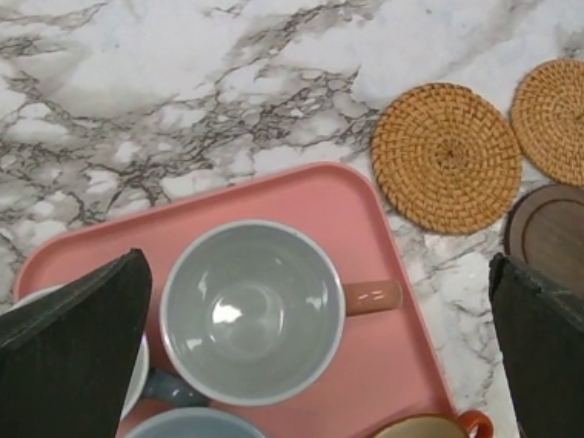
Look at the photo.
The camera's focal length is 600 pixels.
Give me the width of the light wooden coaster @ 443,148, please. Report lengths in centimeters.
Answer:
10.7 cm
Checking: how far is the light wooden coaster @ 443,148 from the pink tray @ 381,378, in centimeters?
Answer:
15.8 cm
